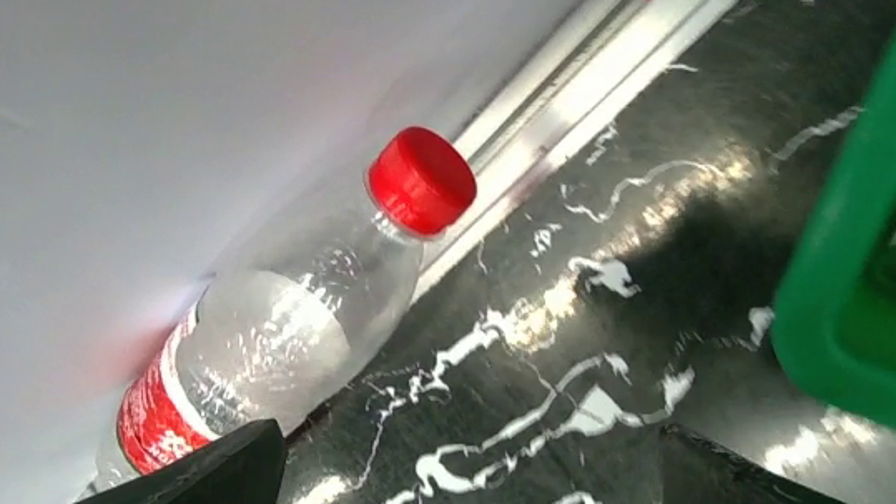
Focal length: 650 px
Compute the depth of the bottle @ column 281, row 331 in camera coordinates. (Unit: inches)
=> The camera is 9.0 inches from the bottle @ column 281, row 331.
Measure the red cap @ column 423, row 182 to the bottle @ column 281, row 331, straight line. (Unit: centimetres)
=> About 7.5 centimetres.
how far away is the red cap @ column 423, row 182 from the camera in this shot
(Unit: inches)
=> The depth is 7.8 inches.
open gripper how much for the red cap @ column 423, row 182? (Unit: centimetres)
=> Probably around 3.0 centimetres.
